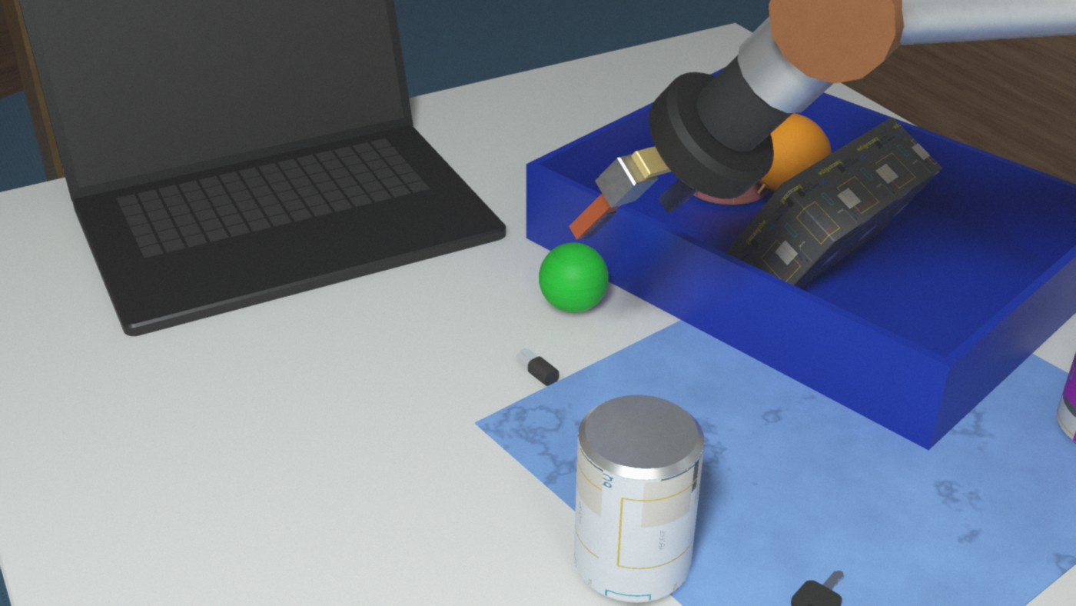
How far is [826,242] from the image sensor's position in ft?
3.108

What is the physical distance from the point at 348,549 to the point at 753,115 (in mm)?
372

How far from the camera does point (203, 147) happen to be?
1.174 m

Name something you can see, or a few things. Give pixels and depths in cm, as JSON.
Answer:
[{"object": "box", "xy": [835, 204], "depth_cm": 96.4}, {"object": "laptop", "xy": [242, 150], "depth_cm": 119.1}]

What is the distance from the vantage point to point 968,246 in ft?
3.586

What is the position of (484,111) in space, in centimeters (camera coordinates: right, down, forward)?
(-5.7, -20.3, 131.4)

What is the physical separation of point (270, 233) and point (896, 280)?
21.30 inches

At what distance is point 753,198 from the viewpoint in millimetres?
1143

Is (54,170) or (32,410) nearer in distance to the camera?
(32,410)

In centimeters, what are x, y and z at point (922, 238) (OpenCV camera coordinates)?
(34.2, -5.8, 110.4)

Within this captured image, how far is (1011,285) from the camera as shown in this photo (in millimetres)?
1043

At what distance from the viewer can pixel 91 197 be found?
113.8 cm

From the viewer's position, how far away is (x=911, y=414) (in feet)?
2.870

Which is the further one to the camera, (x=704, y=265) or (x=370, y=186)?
(x=370, y=186)

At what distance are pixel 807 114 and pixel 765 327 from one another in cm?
33.6

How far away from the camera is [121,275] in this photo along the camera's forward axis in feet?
3.390

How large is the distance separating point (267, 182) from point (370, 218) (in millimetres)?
121

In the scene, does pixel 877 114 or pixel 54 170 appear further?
pixel 54 170
